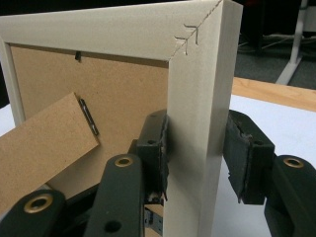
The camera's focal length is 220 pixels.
At what distance from the camera does the stand at 25,148 appear (centimeters)? Answer: About 18.0 centimetres.
I need to know: is the point at 19,152 nearer the camera than the point at 179,98 is? Yes or no? Answer: No.
Which is further into the scene, the point at 168,53 or the point at 239,107? Answer: The point at 239,107.
What's farther from the viewpoint: the point at 281,73 or the point at 310,122? Answer: The point at 281,73.
